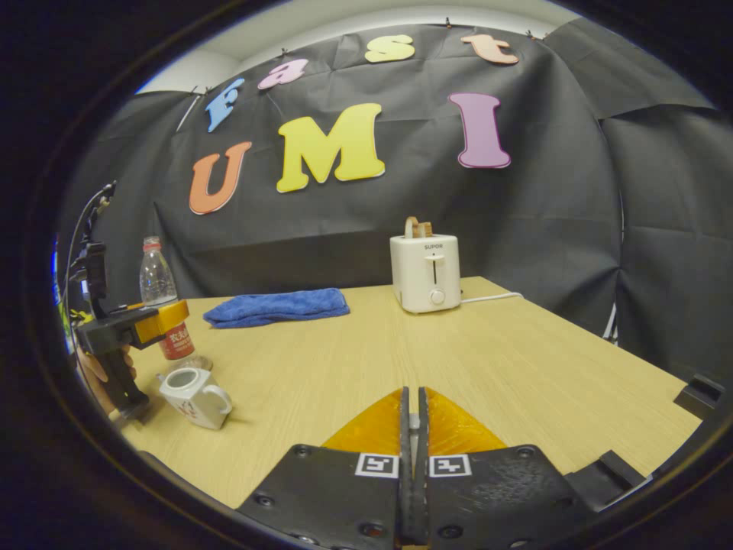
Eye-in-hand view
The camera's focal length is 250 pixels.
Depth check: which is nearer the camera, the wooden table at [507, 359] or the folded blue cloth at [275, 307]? The wooden table.
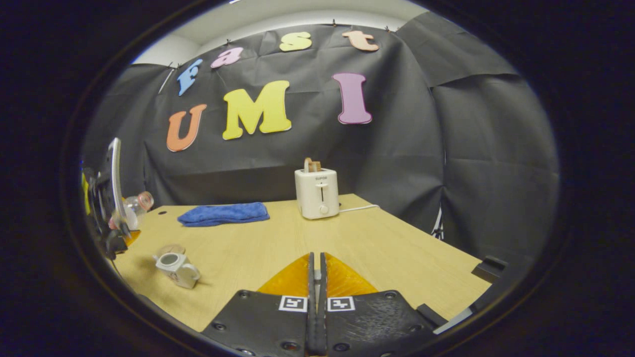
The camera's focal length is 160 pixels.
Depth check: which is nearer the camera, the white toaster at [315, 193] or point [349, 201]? The white toaster at [315, 193].
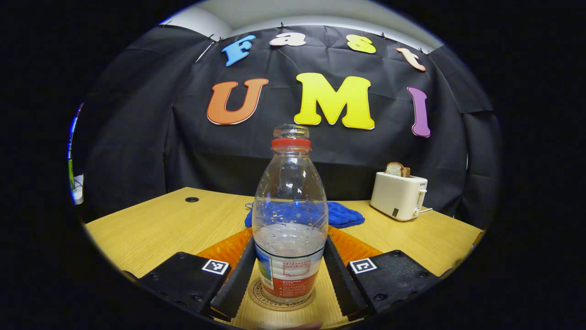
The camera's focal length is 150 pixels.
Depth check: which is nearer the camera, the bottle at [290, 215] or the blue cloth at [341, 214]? The bottle.
